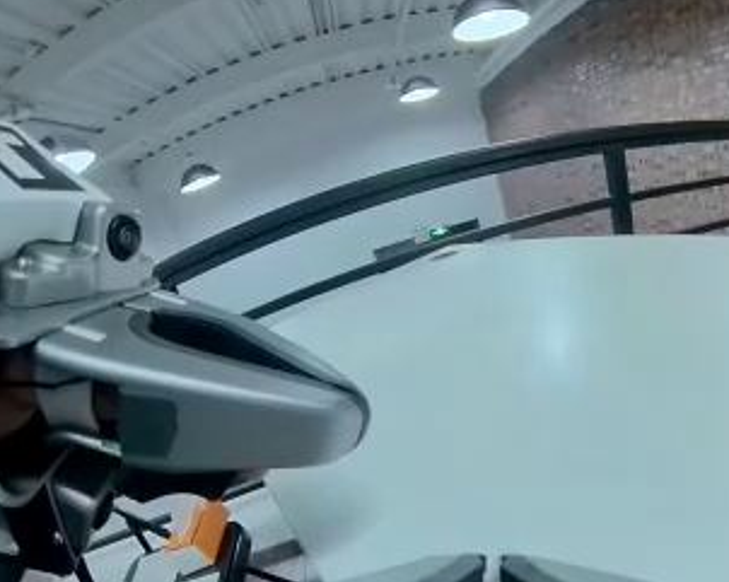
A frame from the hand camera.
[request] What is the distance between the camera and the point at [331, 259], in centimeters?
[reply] 541.8cm.
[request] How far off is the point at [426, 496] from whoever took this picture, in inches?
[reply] 6.8in.
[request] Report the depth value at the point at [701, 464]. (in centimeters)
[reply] 10.4cm.
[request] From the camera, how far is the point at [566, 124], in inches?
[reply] 132.6in.
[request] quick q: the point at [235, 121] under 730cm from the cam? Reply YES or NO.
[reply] YES.
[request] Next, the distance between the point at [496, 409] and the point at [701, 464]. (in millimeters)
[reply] 132mm.
